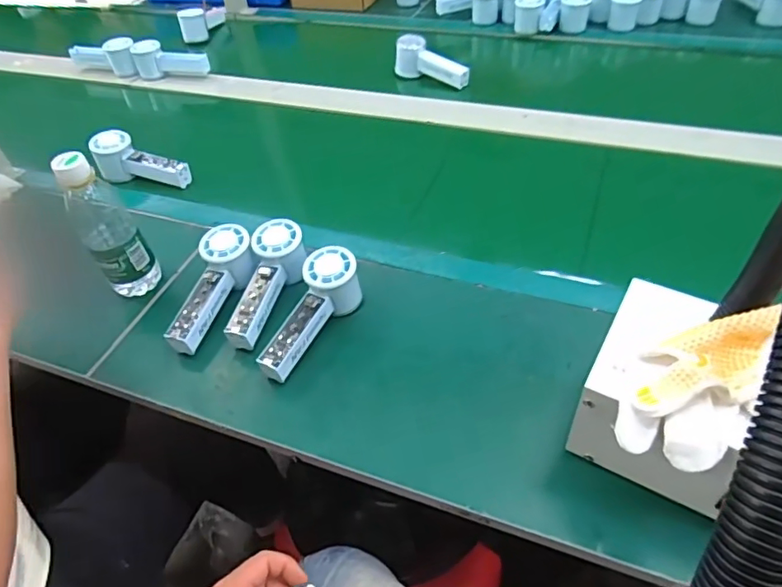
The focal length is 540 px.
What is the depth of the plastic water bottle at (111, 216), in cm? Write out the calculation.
Opposite edges: (58, 154), (149, 293)
Actual size ~ 18.7 cm
Size in the image = sqrt((149 - 58)**2 + (293 - 154)**2) = 166 px
Distance from the camera = focal length * actual size / size in the image = 540 * 18.7 / 166 = 60.8 cm
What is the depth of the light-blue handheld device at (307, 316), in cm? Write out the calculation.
Opposite edges: (345, 247), (280, 383)
Actual size ~ 16.0 cm
Size in the image = sqrt((345 - 280)**2 + (383 - 247)**2) = 151 px
Distance from the camera = focal length * actual size / size in the image = 540 * 16.0 / 151 = 57.2 cm
